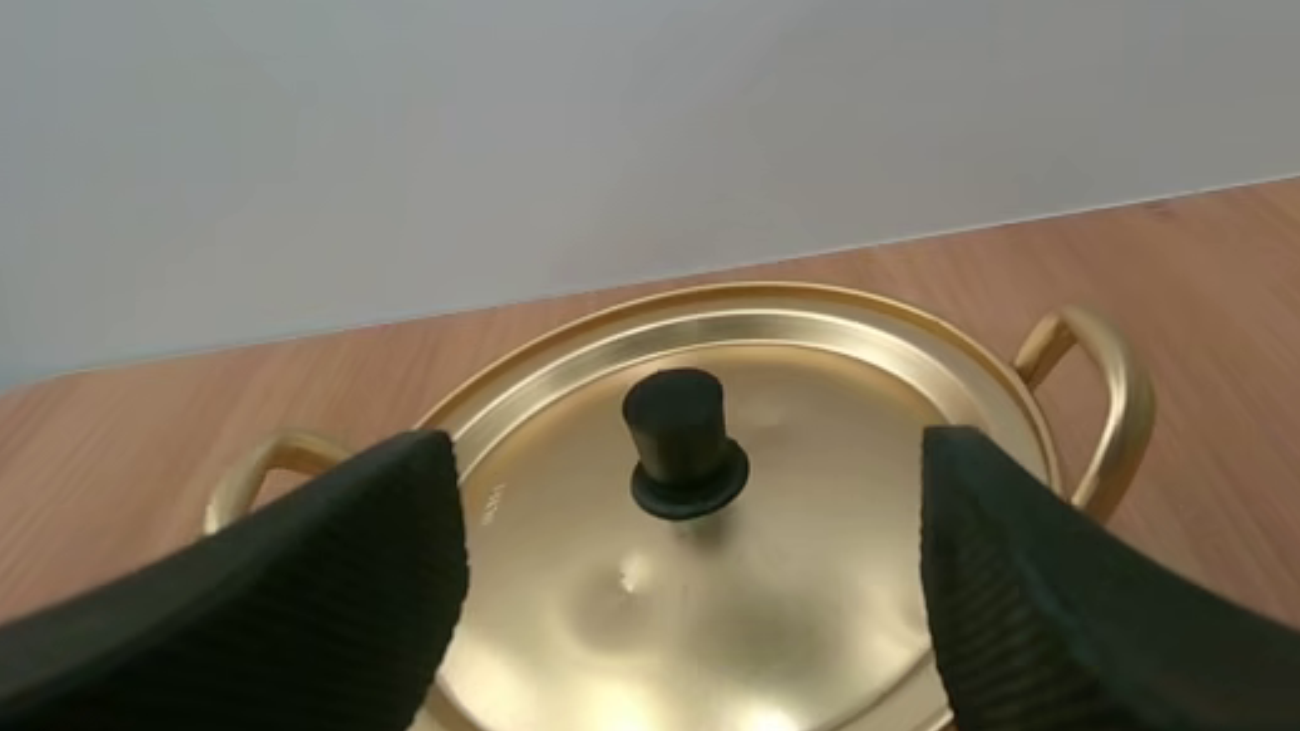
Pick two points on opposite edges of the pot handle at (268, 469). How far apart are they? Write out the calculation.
Physical span ≈ 3.3 cm
Edges: (205, 505), (326, 437)
Span in the image = √((326 - 205)² + (505 - 437)²) = 139 px
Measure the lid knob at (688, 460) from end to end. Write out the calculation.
Physical span ≈ 3.2 cm
Edges: (677, 371), (695, 515)
Span in the image = √((695 - 677)² + (515 - 371)²) = 145 px
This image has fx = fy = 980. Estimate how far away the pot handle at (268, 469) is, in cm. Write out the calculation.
Distance from the camera = focal length × physical span / span in the image = 980 × 3.3 / 139 = 23.3 cm
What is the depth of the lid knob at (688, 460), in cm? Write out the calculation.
Distance from the camera = focal length × physical span / span in the image = 980 × 3.2 / 145 = 21.6 cm
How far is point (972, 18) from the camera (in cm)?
40.7
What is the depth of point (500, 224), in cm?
43.2
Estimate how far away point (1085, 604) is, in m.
0.071
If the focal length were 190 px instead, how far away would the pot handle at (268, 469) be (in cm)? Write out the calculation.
Distance from the camera = focal length × physical span / span in the image = 190 × 3.3 / 139 = 4.5 cm
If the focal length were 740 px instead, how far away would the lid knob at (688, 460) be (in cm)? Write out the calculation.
Distance from the camera = focal length × physical span / span in the image = 740 × 3.2 / 145 = 16.3 cm
